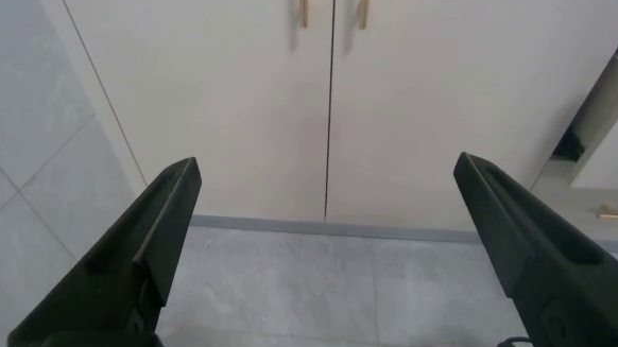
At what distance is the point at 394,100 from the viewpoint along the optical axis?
599mm

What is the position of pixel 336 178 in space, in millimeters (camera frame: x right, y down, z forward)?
(58, 11, 739)

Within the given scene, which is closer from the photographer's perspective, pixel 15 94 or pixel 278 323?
pixel 15 94

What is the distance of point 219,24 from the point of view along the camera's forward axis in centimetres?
52.4

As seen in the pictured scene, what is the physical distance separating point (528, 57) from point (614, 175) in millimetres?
270

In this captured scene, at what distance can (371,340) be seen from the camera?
0.752m

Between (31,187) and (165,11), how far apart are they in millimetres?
331

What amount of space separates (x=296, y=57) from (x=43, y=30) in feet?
1.268

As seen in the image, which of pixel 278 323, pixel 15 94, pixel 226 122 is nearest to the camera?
pixel 15 94

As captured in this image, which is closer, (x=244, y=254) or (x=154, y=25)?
(x=154, y=25)

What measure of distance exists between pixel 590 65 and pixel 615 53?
0.138 ft

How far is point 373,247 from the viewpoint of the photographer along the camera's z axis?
0.936 m

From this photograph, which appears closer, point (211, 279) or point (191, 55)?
point (191, 55)

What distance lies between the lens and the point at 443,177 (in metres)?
0.717

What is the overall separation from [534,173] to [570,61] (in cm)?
23.9

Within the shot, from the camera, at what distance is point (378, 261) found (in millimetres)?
901

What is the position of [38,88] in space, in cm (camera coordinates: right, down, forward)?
(-40.6, -12.8, 51.0)

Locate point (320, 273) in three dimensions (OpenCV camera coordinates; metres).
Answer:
(0.029, 0.257, 0.880)

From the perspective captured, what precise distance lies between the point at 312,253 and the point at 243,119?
443 millimetres

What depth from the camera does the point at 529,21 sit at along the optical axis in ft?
1.634

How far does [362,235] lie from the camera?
0.961 m

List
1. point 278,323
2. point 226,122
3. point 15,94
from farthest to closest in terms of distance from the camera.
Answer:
1. point 278,323
2. point 226,122
3. point 15,94

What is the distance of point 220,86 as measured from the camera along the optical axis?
1.960 ft
